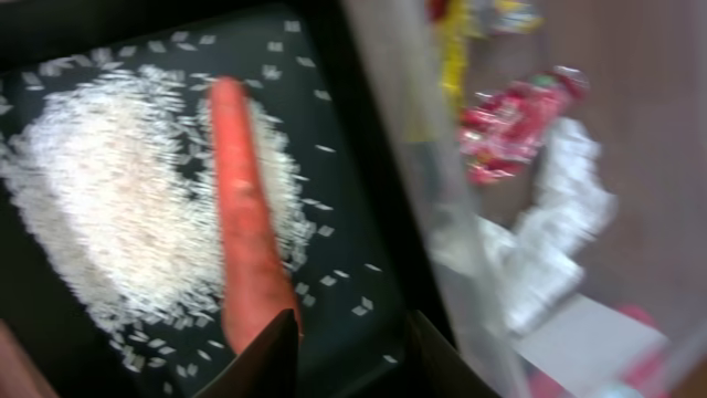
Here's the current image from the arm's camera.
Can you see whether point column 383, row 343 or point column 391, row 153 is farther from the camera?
point column 383, row 343
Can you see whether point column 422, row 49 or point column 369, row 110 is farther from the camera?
point column 369, row 110
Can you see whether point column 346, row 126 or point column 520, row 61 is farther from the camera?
point column 520, row 61
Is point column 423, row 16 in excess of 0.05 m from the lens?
yes
